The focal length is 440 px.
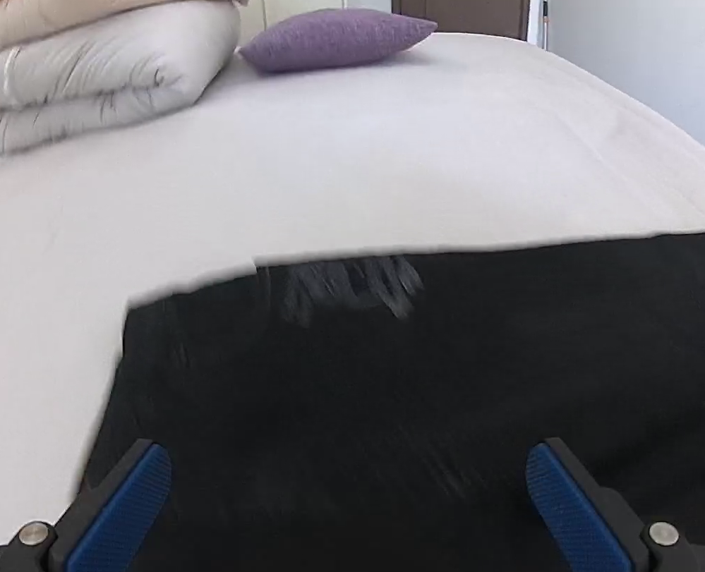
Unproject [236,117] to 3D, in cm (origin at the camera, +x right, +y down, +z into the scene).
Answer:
(-17.7, -26.2, 61.8)

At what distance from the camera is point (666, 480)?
0.558 feet

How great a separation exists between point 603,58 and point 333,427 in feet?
6.834

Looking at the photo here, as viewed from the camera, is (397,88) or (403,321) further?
(397,88)

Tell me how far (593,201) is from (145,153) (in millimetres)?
584

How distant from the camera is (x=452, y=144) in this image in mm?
507

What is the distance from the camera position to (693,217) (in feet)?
1.285

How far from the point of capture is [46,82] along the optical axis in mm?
582

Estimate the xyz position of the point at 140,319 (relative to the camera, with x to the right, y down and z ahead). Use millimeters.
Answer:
(-152, 23, 286)

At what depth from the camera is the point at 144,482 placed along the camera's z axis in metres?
0.092

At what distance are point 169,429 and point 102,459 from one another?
48 millimetres

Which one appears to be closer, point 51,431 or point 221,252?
point 51,431

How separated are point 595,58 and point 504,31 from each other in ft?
2.156

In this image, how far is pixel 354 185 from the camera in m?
0.443

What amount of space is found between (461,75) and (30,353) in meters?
0.803

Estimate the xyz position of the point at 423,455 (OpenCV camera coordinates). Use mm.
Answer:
(35, 83, 202)

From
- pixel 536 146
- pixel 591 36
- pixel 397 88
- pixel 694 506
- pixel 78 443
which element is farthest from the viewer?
pixel 591 36

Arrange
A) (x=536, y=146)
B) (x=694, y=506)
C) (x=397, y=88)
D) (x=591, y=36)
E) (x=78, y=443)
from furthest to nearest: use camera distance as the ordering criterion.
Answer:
(x=591, y=36), (x=397, y=88), (x=536, y=146), (x=78, y=443), (x=694, y=506)

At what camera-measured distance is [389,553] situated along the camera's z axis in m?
0.166

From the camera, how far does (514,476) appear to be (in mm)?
187

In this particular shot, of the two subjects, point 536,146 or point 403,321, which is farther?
point 536,146

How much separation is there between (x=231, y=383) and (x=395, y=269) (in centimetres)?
13.9

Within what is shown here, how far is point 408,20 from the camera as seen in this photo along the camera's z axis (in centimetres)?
78.3
